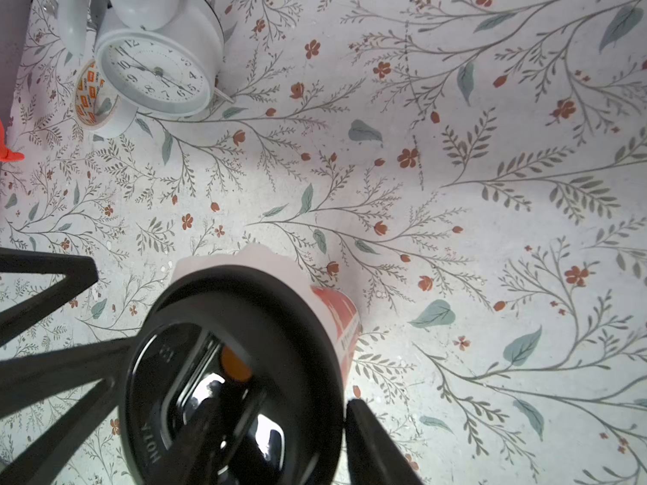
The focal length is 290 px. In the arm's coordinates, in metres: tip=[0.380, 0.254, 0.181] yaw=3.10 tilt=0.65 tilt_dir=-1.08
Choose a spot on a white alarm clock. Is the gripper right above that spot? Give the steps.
White alarm clock: at (155, 76)
Where the gripper would land: (285, 416)
Gap right in the image: about -0.174 m
Gap up in the image: about 0.219 m
Image right, in the arm's axes = (cos(yaw), sin(yaw)) = (cos(3.10), sin(3.10)) = (-0.999, 0.042)
Image up, in the arm's axes = (-sin(yaw), cos(yaw)) = (-0.042, -0.999)
Move = gap right * image right + gap up * image up = -0.174 * (-0.999, 0.042) + 0.219 * (-0.042, -0.999) = (0.165, -0.226) m
Target = tip + move = (0.380, 0.254) + (0.165, -0.226) = (0.545, 0.028) m
Length of the move = sqrt(0.165^2 + (-0.226)^2) = 0.280 m
Lined up (within 0.02 m)? 0.280 >= 0.02, so no
